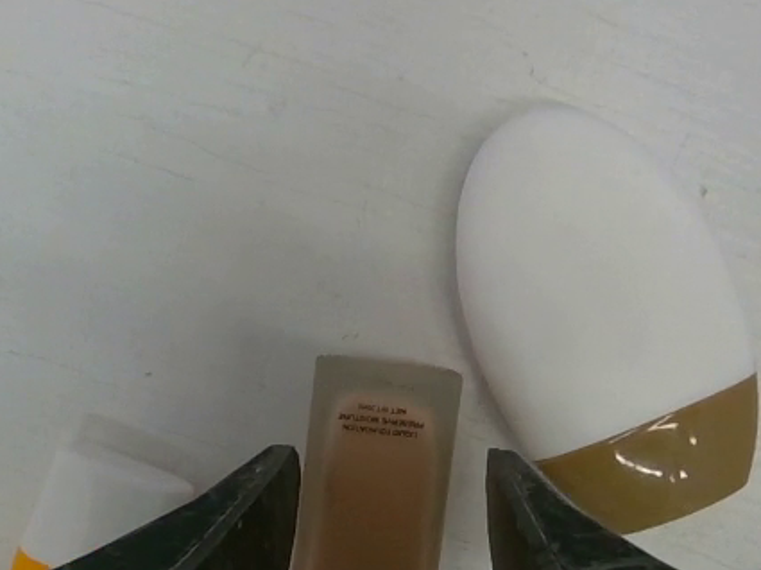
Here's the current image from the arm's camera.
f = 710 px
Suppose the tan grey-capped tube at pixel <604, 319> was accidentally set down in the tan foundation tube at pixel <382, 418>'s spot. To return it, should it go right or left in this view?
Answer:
Right.
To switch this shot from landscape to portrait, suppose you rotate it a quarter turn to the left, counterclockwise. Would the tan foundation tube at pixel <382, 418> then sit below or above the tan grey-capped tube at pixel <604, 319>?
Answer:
Below.
